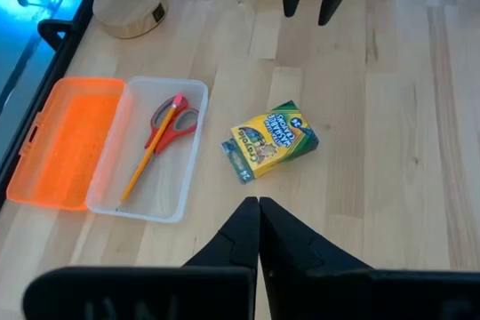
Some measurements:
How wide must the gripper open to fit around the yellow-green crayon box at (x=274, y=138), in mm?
74
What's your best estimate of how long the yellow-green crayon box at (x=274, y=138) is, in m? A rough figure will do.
0.12
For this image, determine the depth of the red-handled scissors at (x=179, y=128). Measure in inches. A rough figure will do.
17
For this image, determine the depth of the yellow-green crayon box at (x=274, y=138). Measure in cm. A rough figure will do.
39
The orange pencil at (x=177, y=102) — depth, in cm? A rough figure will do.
45
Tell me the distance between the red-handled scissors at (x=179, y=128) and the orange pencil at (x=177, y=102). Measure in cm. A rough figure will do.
4
